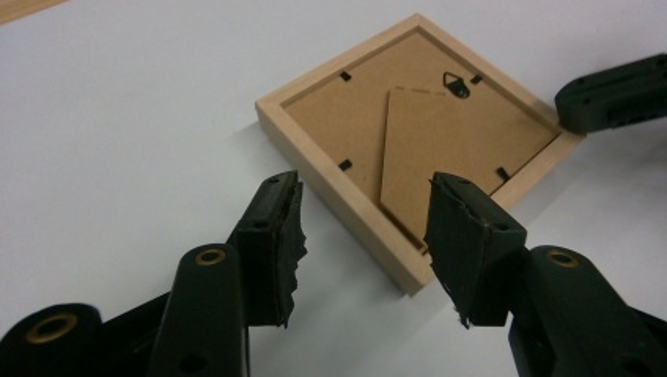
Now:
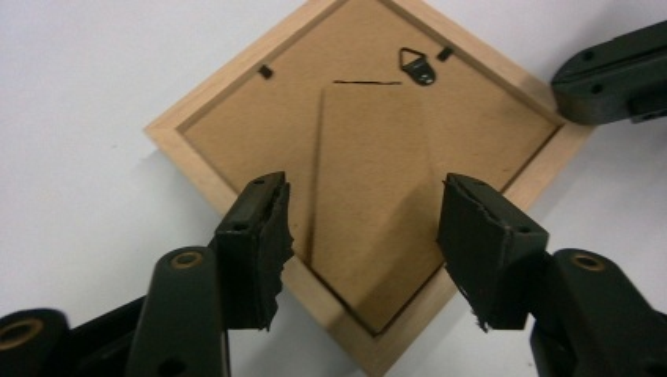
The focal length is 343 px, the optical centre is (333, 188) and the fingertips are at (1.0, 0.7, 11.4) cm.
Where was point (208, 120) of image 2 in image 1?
[302, 102]
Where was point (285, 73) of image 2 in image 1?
[360, 78]
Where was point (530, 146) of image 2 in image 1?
[537, 147]
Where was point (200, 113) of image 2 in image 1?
[297, 97]
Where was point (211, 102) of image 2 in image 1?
[306, 90]
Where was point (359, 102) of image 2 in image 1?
[414, 104]
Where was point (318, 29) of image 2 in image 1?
[384, 53]
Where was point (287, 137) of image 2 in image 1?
[360, 121]
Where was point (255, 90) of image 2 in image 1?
[337, 87]
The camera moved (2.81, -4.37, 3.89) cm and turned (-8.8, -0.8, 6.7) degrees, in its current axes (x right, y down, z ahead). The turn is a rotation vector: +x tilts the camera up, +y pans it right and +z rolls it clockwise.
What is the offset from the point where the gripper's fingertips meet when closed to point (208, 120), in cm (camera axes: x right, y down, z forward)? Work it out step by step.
In image 1: (302, 102)
Lens distortion: small
Corrected for the turn = (302, 102) rotated by (8.8, 0.8, -6.7) degrees = (292, 48)
Parallax in x = 292 - 208 = 84 px
Pixels from centre = 292 - 333 = -41 px
Depth = (focal length * move right - pixels from centre * move ahead) / parallax = (343 * 2.81 - (-41) * 3.89) / 84 = (963.83 - (-159.49)) / 84 = 1123.32 / 84 = 13.4 cm
Right of the camera = (x - centre x) * depth / focal length = (208 - 333) * 13.4 / 343 = -4.9 cm
Down from the camera = (y - centre y) * depth / focal length = (120 - 188) * 13.4 / 343 = -2.7 cm
Offset = (right, down, depth) - fingertips = (-4.9, -2.7, 13.4) - (1.0, 0.7, 11.4) = (-5.9, -3.4, 2.0) cm
Is that point where the fingertips would close? no
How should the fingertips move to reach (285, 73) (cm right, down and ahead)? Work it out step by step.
In image 1: (360, 78)
Lens distortion: small
Corrected for the turn = (360, 78) rotated by (8.8, 0.8, -6.7) degrees = (350, 13)
Parallax in x = 350 - 285 = 65 px
Pixels from centre = 350 - 333 = 17 px
Depth = (focal length * move right - pixels from centre * move ahead) / parallax = (343 * 2.81 - 17 * 3.89) / 65 = (963.83 - 66.13) / 65 = 897.7 / 65 = 13.8 cm
Right of the camera = (x - centre x) * depth / focal length = (285 - 333) * 13.8 / 343 = -1.9 cm
Down from the camera = (y - centre y) * depth / focal length = (73 - 188) * 13.8 / 343 = -4.6 cm
Offset = (right, down, depth) - fingertips = (-1.9, -4.6, 13.8) - (1.0, 0.7, 11.4) = (-2.9, -5.3, 2.4) cm
Is that point where the fingertips would close? no
